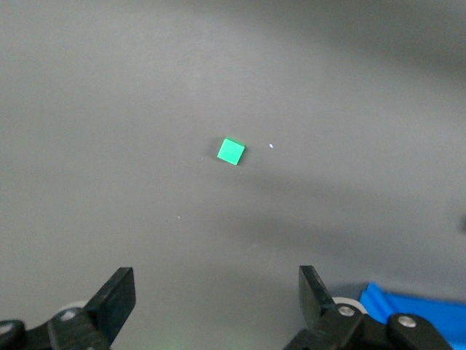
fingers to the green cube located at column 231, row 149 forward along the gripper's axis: 34 cm
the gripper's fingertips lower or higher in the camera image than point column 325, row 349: higher
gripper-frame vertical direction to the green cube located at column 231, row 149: up
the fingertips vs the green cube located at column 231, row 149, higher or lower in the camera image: lower
